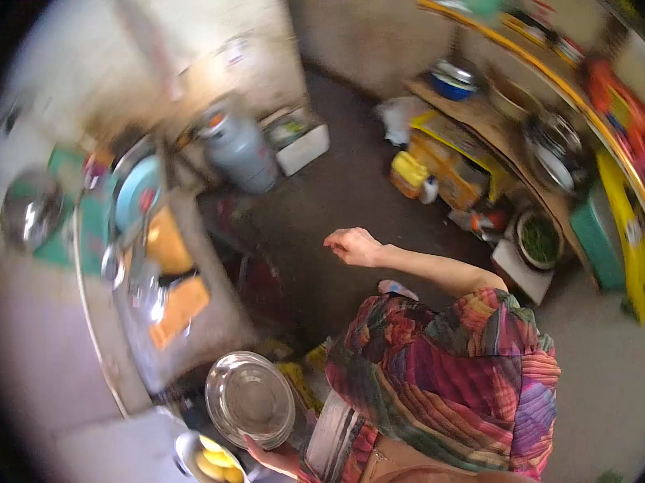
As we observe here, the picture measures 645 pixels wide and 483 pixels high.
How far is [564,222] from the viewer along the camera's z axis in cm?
58.3

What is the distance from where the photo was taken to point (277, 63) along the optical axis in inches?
44.65

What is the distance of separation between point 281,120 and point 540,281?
178.8cm

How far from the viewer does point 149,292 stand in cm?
60.9

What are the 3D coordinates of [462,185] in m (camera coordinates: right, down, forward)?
(0.715, -0.294, 1.100)

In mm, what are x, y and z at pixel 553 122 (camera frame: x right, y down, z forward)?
(830, -448, 517)

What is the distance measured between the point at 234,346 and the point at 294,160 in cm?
115.8

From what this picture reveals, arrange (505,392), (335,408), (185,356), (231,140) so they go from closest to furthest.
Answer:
(505,392)
(335,408)
(185,356)
(231,140)

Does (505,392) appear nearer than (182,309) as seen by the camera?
Yes

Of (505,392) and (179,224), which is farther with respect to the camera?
(179,224)

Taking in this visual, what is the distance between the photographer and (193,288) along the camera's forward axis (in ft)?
2.015

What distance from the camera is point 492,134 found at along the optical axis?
2.136 ft

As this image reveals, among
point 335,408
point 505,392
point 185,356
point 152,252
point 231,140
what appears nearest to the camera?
point 505,392

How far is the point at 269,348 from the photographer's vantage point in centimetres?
112.5

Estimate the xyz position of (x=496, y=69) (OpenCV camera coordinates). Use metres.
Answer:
(0.725, -0.756, 0.666)

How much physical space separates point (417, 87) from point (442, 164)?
47.3 cm

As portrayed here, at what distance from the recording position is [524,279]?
962 millimetres

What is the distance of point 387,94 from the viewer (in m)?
1.532

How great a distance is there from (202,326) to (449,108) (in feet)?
3.609

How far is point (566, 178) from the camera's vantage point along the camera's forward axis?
1.620 feet

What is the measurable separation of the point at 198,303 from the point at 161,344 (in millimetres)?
210

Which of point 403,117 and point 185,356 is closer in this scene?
point 185,356

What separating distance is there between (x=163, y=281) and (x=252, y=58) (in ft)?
3.882
